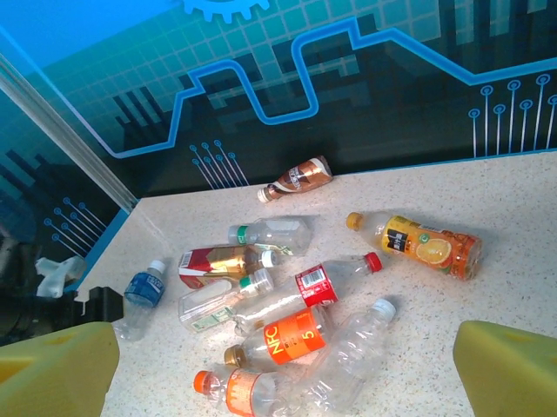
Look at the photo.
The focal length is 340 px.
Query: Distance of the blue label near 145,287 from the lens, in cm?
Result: Somewhere near 65.2 cm.
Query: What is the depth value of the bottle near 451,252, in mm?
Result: It's about 448 mm away.
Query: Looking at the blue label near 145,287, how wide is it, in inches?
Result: Best guess: 2.6 in.
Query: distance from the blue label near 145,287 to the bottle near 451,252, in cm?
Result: Around 53.3 cm.
